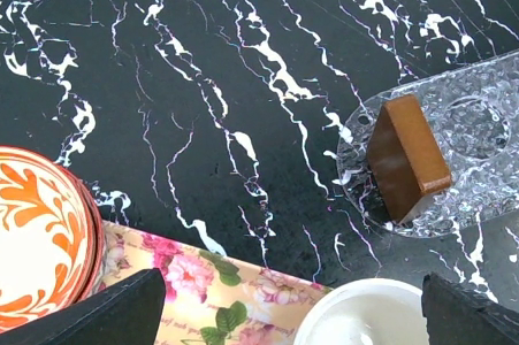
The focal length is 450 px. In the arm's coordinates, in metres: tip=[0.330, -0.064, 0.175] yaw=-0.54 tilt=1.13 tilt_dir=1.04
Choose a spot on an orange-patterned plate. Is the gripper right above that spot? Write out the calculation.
Orange-patterned plate: pixel (9, 227)
Where the gripper would land: (294, 314)
Error right in the image: about -0.185 m
Error up in the image: about 0.051 m
Image right, in the arm's axes = (cos(yaw), sin(yaw)) = (cos(-0.54), sin(-0.54)) = (0.858, -0.514)
Image up, in the arm's axes = (-sin(yaw), cos(yaw)) = (0.514, 0.858)
Move = error right * image right + error up * image up = -0.185 * (0.858, -0.514) + 0.051 * (0.514, 0.858) = (-0.133, 0.139) m
Goal = tip + move = (0.330, -0.064) + (-0.133, 0.139) = (0.197, 0.075) m
Distance to move = sqrt((-0.133)^2 + 0.139^2) = 0.192 m
Lined up (within 0.02 m)? 0.192 >= 0.02, so no
